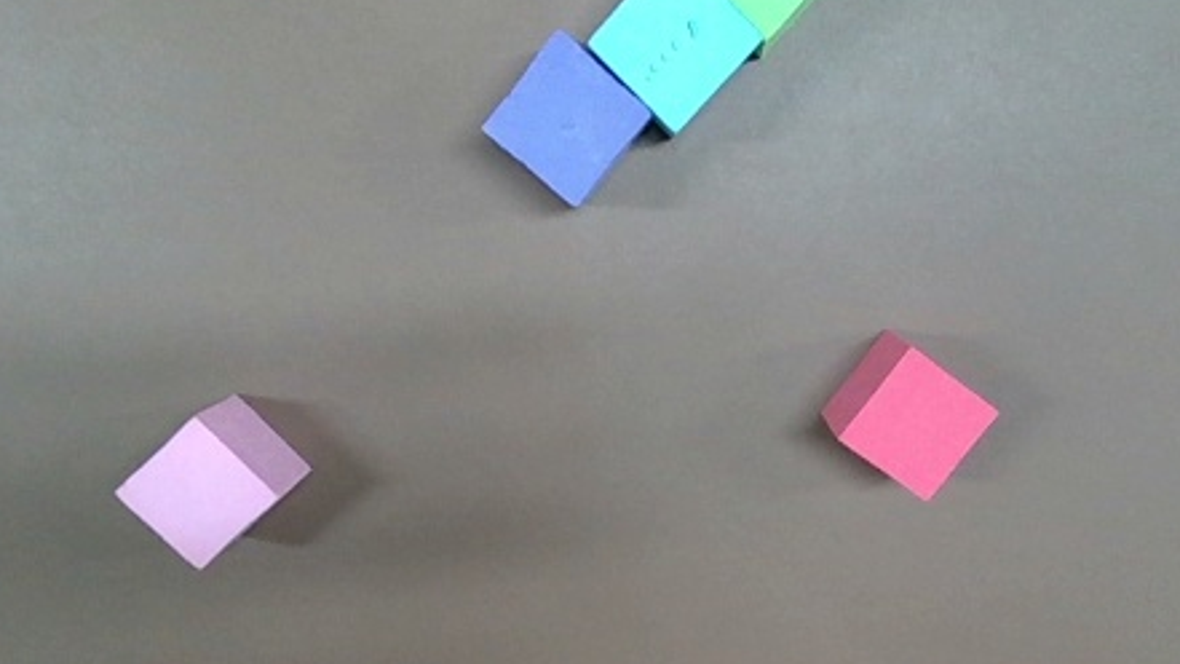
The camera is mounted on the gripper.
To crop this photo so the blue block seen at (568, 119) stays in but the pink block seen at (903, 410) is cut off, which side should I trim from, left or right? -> right
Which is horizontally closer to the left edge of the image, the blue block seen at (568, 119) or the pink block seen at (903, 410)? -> the blue block
